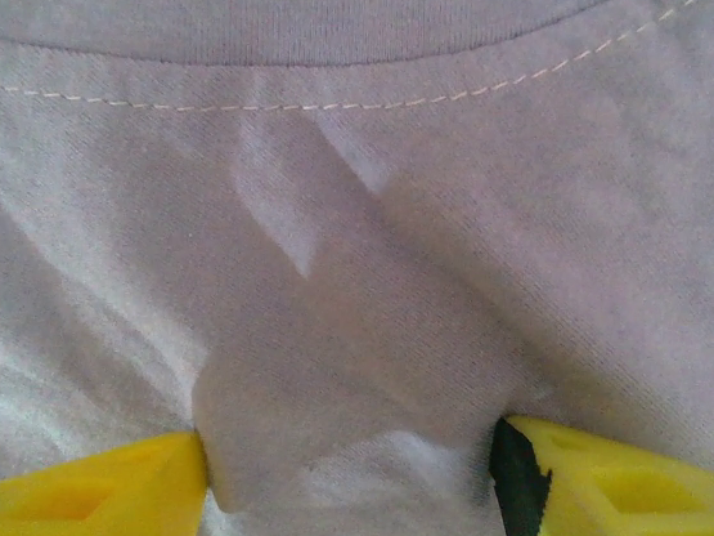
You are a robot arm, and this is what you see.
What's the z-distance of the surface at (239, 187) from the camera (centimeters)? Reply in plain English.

From the viewpoint of this photo, the surface at (239, 187) is 8.0 cm away.

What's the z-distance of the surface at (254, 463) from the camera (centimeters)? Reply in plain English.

From the viewpoint of this photo, the surface at (254, 463) is 9.5 cm away.

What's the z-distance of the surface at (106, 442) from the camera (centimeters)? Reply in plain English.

From the viewpoint of this photo, the surface at (106, 442) is 9.4 cm away.

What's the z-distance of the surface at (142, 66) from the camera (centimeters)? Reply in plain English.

From the viewpoint of this photo, the surface at (142, 66) is 7.4 cm away.

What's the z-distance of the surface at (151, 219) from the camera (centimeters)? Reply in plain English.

From the viewpoint of this photo, the surface at (151, 219) is 8.1 cm away.

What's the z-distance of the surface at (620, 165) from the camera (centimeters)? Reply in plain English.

From the viewpoint of this photo, the surface at (620, 165) is 7.9 cm away.

